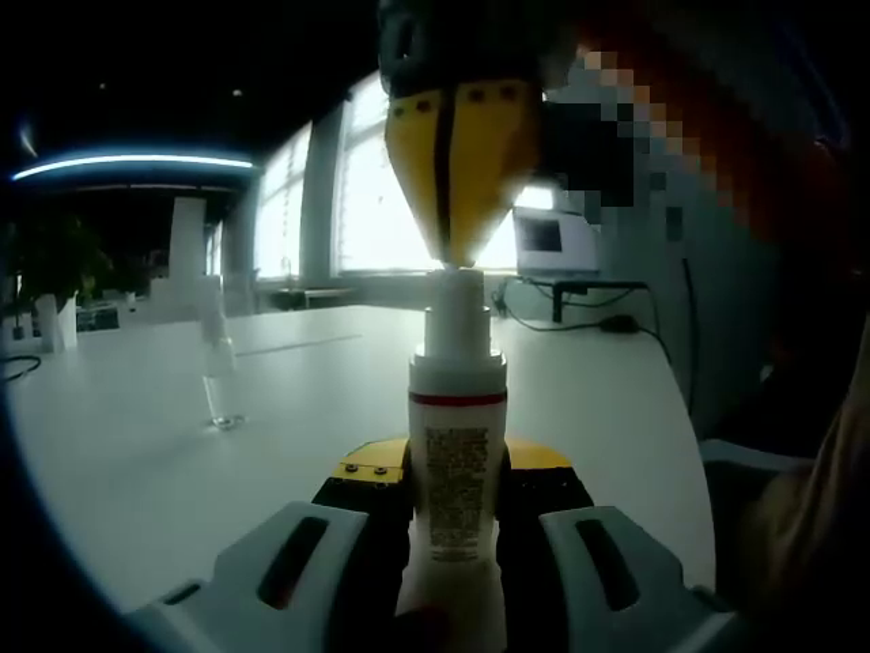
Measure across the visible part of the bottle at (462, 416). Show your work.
Actual size ≈ 2.7 cm
Endpoints: (409, 416), (505, 416)
Size in pixels = 505 - 409 = 96 px
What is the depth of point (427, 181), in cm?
7.2
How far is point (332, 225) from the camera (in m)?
2.35
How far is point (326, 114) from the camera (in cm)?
248.0
